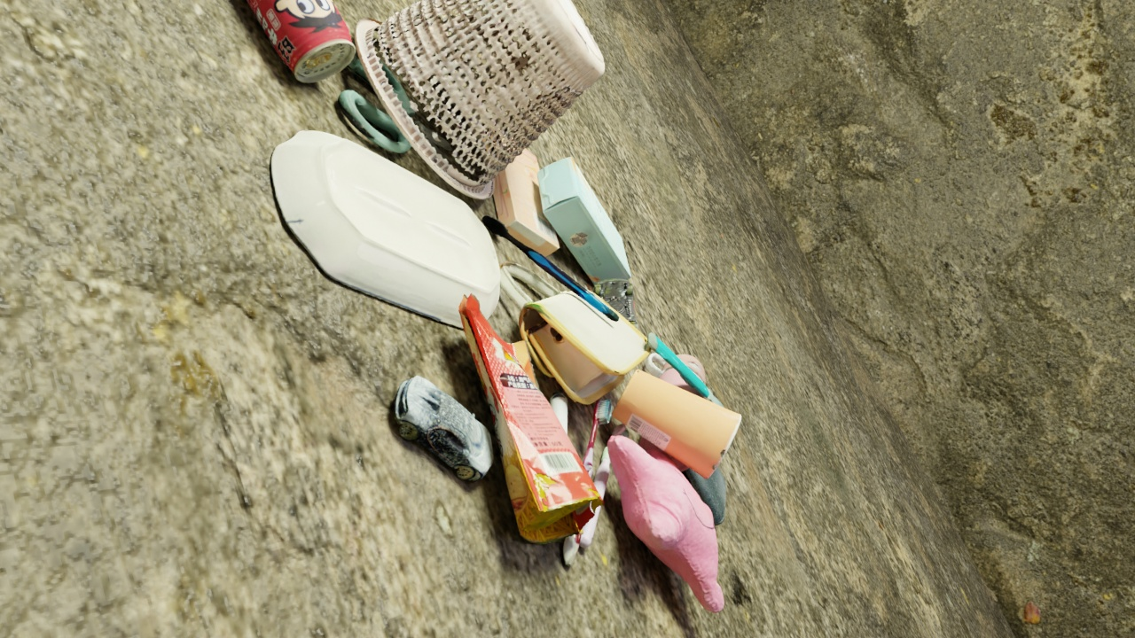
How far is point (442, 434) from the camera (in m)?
0.628
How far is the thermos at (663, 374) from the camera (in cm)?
100.7
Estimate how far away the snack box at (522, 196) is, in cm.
99.3
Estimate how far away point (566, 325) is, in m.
0.852
